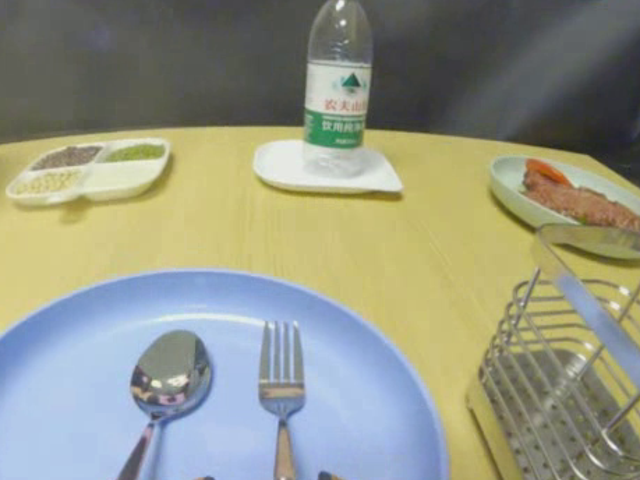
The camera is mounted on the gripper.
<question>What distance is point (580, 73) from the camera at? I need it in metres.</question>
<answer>0.749</answer>
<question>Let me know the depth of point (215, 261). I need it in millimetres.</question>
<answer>327</answer>
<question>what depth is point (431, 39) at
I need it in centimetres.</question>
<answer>70.9</answer>
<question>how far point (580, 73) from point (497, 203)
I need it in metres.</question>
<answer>0.548</answer>
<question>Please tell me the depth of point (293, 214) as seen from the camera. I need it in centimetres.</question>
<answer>40.6</answer>
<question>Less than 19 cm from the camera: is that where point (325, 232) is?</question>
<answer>No.</answer>
